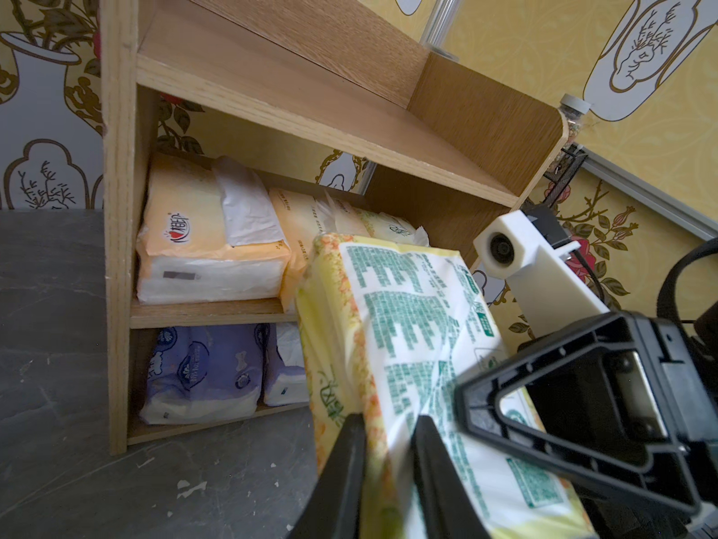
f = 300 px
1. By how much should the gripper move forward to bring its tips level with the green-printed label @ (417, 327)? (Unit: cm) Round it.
3 centimetres ahead.
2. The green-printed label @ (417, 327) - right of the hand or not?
Yes.
